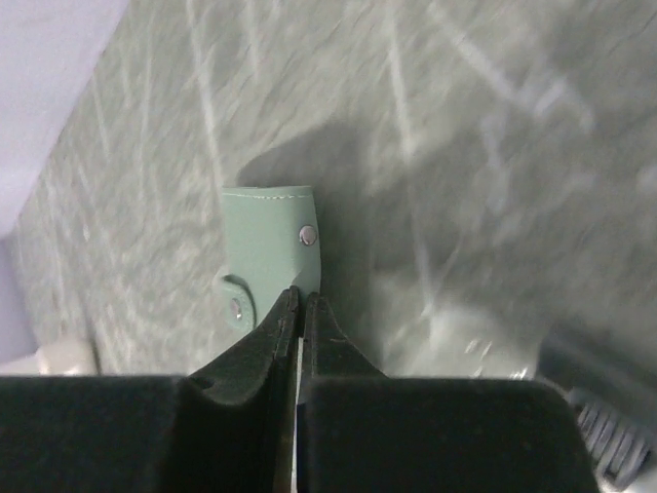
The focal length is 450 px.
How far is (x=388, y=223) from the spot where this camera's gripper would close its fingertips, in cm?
3.8

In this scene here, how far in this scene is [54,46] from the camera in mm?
271

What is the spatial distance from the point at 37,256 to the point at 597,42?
663mm

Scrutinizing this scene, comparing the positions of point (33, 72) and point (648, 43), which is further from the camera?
point (33, 72)

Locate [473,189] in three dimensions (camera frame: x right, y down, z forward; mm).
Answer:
(41, -16, 125)

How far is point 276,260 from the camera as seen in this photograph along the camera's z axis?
0.162 meters

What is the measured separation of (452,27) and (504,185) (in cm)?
4.5

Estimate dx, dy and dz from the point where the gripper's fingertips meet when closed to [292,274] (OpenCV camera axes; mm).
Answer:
(-5, -8, 5)

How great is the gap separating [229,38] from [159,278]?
173mm

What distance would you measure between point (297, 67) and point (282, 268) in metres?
0.074

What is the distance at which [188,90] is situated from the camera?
0.221 meters

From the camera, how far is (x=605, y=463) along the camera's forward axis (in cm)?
11.3

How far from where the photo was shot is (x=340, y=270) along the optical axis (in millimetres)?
171

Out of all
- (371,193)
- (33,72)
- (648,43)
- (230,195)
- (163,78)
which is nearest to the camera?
(648,43)

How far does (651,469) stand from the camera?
109 millimetres

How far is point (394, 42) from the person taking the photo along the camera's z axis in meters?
0.132

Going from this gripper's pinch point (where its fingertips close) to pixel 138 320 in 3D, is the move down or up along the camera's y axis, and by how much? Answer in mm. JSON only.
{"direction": "down", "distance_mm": 41}

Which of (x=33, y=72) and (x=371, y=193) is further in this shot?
(x=33, y=72)

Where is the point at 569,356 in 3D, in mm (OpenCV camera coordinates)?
(63, 29, 117)

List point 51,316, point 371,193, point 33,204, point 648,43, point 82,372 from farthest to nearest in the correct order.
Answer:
point 51,316
point 33,204
point 82,372
point 371,193
point 648,43

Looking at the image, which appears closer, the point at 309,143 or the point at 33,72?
the point at 309,143

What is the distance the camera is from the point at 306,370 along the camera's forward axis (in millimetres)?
82

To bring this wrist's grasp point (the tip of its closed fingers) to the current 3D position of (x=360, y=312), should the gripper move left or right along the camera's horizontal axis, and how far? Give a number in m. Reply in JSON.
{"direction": "right", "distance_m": 0.020}

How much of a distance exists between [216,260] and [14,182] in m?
0.387

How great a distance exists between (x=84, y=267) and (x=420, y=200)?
39.6 centimetres

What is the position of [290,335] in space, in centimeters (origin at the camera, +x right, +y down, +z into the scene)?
(-0.9, 2.0, 10.3)

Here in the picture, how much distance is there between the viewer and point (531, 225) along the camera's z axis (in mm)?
116
